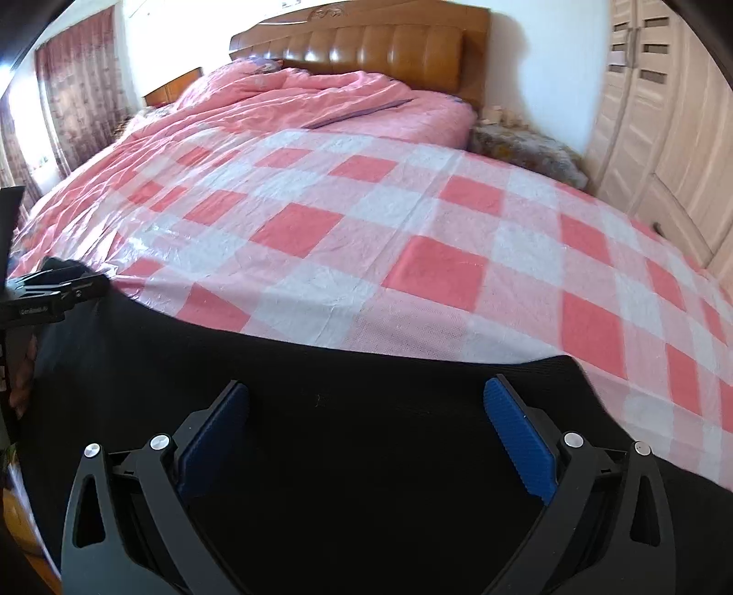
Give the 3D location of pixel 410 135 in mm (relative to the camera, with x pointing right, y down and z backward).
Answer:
(108, -442, -643)

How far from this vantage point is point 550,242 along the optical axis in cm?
19.3

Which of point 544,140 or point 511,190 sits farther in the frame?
point 544,140

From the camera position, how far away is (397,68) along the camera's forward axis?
103.4cm

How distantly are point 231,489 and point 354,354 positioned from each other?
8.4cm

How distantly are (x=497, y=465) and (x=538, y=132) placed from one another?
163.2 centimetres

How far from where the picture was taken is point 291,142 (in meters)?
0.33

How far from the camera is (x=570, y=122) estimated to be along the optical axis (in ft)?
3.14

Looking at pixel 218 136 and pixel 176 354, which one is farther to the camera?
pixel 218 136

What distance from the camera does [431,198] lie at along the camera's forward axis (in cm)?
22.7

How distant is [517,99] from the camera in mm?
1027

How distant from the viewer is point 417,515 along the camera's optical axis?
0.283 ft

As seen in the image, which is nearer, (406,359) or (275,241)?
(406,359)

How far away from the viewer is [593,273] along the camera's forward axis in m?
0.17

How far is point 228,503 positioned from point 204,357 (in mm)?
72

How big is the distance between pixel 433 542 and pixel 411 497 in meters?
0.02

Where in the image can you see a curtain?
(77, 92)

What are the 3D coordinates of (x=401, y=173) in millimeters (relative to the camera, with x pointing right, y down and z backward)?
(31, -128, -256)
